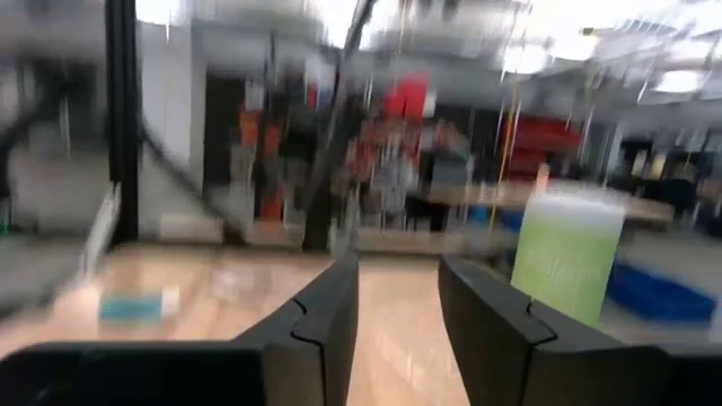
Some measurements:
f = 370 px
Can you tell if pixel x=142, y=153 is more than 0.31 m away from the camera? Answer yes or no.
yes

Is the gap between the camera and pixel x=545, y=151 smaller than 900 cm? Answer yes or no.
yes

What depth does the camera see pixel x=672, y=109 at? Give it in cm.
466.1 cm

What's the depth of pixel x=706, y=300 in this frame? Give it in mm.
2583 mm

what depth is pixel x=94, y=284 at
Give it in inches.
20.5 in

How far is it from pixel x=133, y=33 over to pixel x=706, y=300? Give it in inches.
142.0 in

